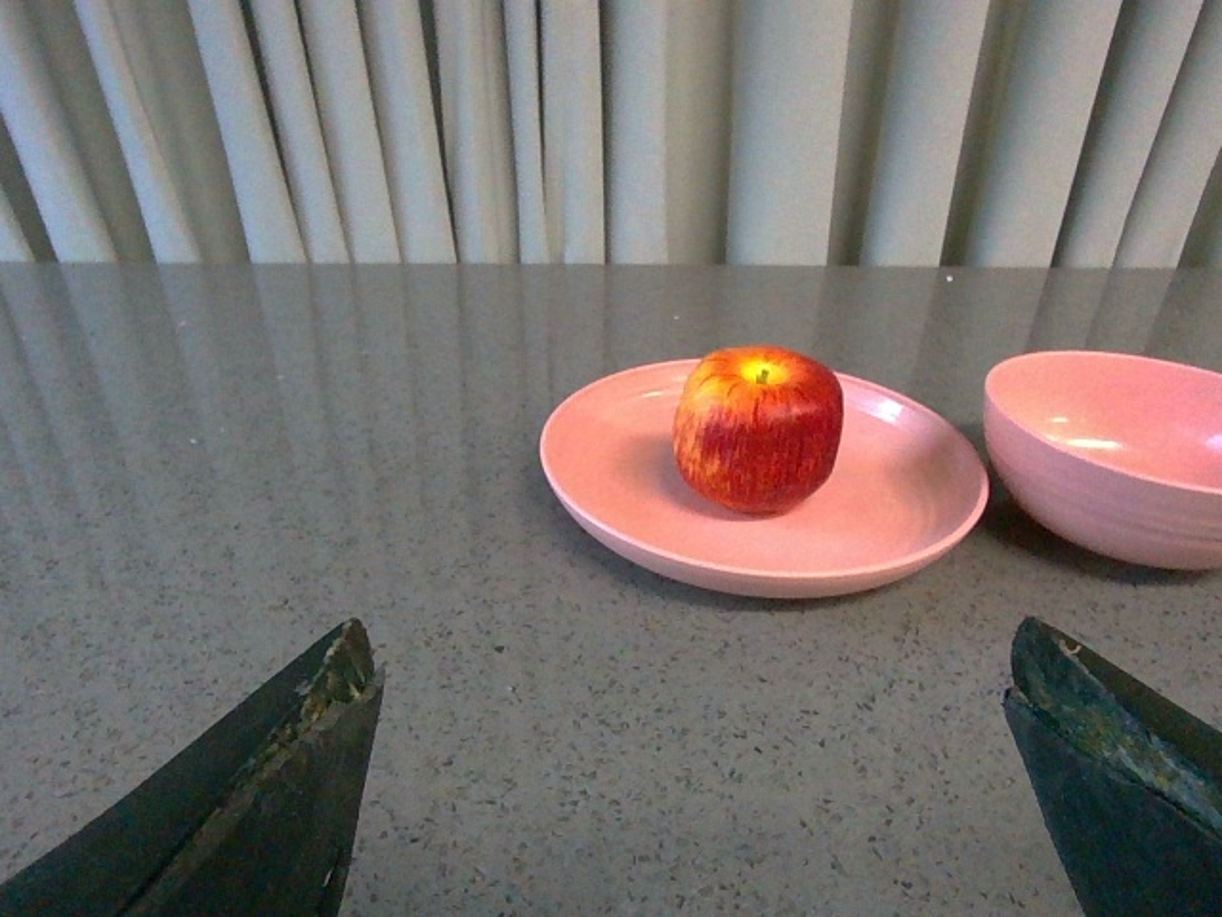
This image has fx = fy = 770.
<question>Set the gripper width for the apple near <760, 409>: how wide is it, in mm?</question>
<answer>It measures about 67 millimeters.</answer>
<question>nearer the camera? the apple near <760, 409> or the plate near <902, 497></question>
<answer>I'd say the apple.</answer>
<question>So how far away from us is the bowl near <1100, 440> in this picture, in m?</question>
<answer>That's 0.371 meters.</answer>
